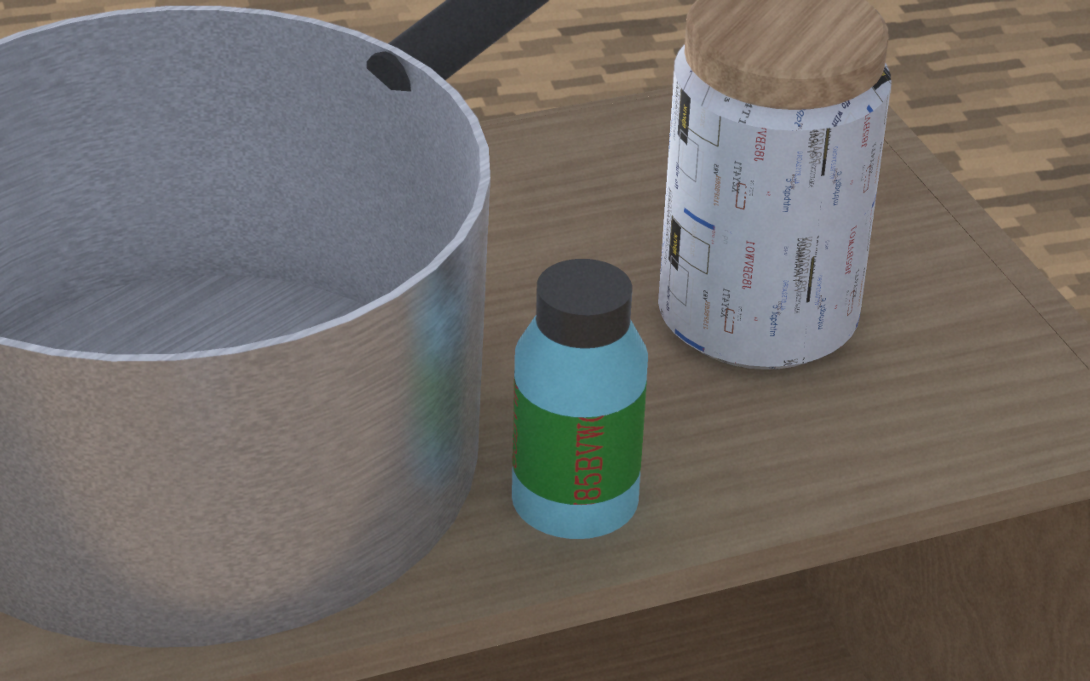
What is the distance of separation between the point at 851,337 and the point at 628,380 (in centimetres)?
15.1

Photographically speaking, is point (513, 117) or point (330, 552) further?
point (513, 117)

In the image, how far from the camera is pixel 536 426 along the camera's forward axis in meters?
0.745

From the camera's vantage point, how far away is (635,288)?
34.63 inches

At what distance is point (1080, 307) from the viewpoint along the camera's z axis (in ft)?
9.639

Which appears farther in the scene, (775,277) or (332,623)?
(775,277)

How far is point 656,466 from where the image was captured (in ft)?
2.618

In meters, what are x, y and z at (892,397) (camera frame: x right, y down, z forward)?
(0.124, 0.020, 0.832)

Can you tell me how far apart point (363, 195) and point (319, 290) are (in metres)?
0.052

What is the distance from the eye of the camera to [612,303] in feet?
2.379

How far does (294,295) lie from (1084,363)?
29.0 centimetres

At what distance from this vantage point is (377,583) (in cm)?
74.4

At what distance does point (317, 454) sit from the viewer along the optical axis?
69.2cm

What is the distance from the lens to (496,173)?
3.081 ft

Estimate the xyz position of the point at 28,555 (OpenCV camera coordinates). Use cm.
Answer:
(-15.7, 6.5, 70.9)

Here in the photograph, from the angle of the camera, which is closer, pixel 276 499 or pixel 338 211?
pixel 276 499

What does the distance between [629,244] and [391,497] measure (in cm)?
21.2
